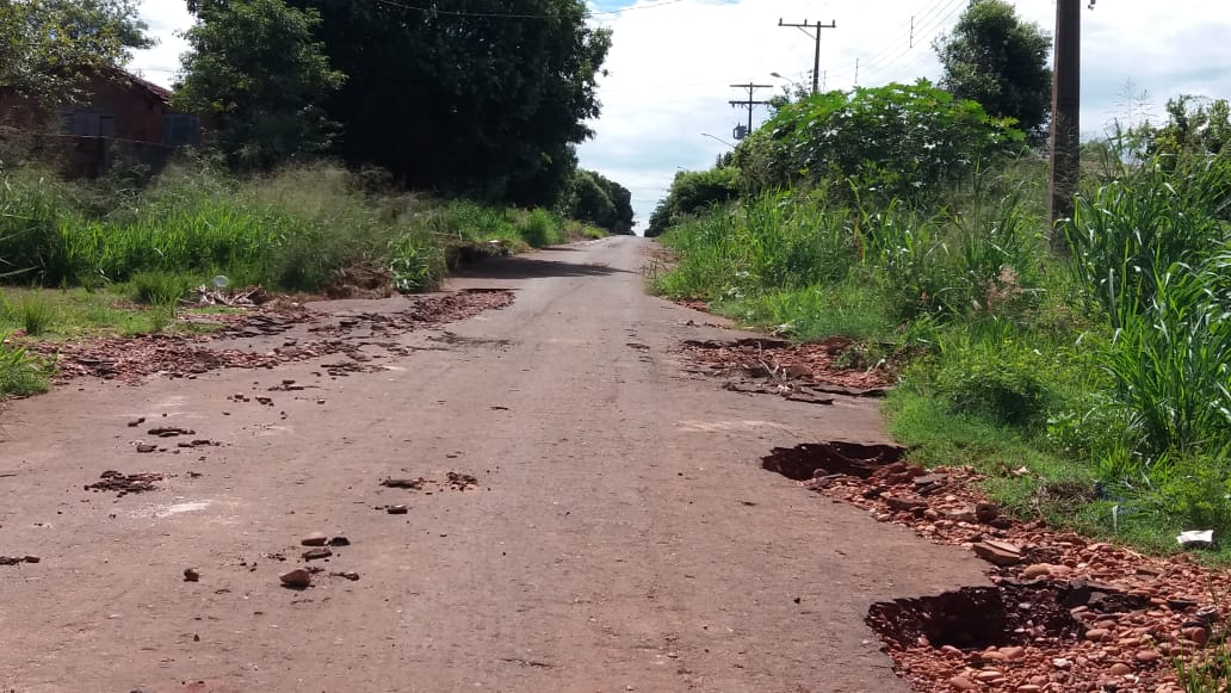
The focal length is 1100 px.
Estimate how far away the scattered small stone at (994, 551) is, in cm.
479.3
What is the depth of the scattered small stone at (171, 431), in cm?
638.7
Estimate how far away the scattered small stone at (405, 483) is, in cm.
546.9
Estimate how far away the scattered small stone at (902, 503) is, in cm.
568.4
